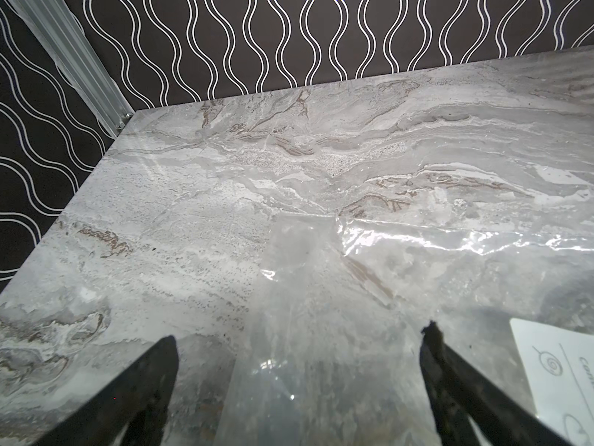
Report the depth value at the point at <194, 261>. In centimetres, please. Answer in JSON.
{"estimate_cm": 20.2}
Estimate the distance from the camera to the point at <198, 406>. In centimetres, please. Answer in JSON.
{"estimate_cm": 14.5}
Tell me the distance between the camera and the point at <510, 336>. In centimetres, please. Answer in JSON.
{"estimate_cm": 14.4}
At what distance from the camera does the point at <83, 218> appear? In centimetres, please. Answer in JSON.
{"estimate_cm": 24.9}
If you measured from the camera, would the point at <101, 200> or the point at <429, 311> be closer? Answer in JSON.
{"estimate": "point at <429, 311>"}
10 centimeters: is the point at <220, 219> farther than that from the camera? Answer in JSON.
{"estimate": true}
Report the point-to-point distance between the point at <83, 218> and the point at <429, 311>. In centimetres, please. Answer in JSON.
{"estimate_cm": 31.2}
